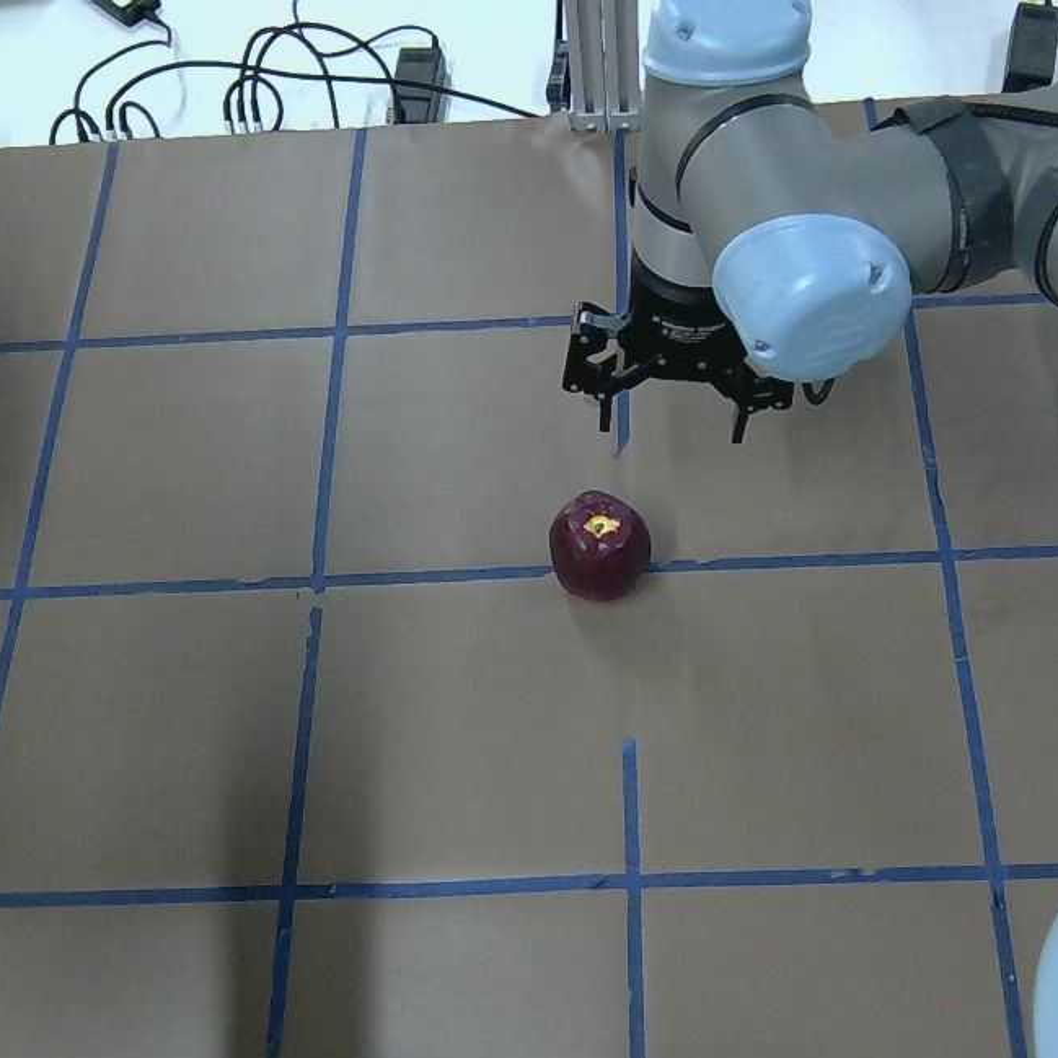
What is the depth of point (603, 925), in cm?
77.4
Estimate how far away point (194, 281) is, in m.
1.030
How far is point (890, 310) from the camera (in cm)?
48.3
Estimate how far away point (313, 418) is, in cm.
95.1
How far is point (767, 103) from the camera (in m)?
0.503
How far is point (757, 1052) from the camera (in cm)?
73.9
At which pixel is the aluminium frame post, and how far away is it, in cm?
(603, 36), 97.4 cm
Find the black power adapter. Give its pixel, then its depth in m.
(1034, 36), 1.169 m
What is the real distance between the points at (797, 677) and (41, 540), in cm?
61.6
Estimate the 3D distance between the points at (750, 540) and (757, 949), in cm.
30.7
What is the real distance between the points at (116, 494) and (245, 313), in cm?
19.6
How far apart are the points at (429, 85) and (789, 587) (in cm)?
69.2
